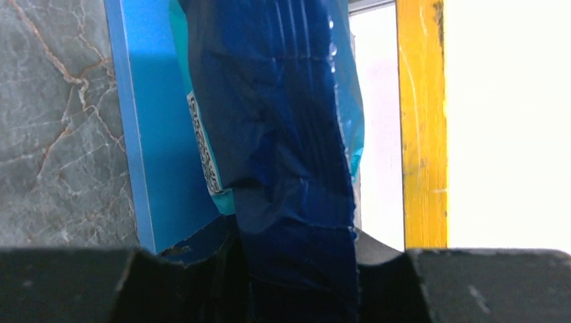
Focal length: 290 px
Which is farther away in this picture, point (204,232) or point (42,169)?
Point (42,169).
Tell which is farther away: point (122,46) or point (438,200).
Point (122,46).
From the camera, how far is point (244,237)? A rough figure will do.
0.07m.
